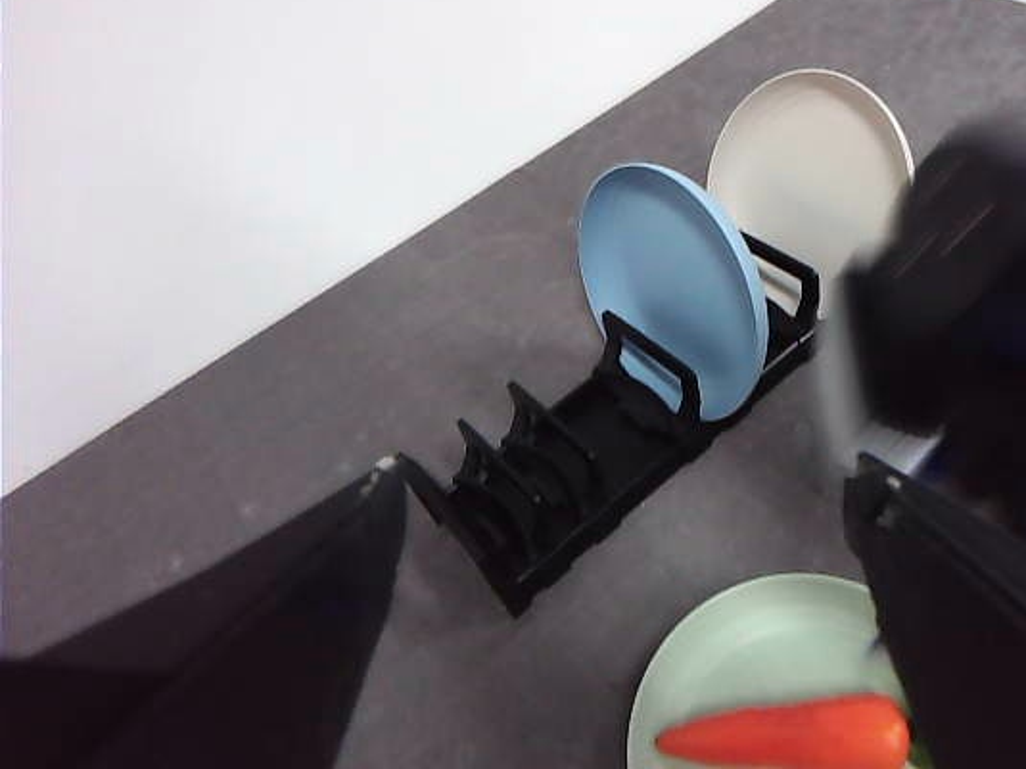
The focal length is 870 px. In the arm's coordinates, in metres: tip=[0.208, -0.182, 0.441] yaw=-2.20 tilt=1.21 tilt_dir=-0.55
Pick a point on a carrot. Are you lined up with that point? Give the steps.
Carrot: pixel (787, 737)
Going straight down, the gripper lands: below the picture
Error right in the picture ~ 0.008 m
Error up in the picture ~ 0.128 m
Picture right, in the arm's axes = (cos(yaw), sin(yaw)) = (cos(-2.20), sin(-2.20)) = (-0.589, -0.808)
Picture up, in the arm's axes = (-sin(yaw), cos(yaw)) = (0.808, -0.589)
Move = error right * picture right + error up * picture up = 0.008 * (-0.589, -0.808) + 0.128 * (0.808, -0.589) = (0.099, -0.082) m
New position = tip + move = (0.208, -0.182) + (0.099, -0.082) = (0.307, -0.264) m
Distance to move = sqrt(0.099**2 + (-0.082)**2) = 0.129 m
Lined up (within 0.02 m)? 0.129 >= 0.02, so no
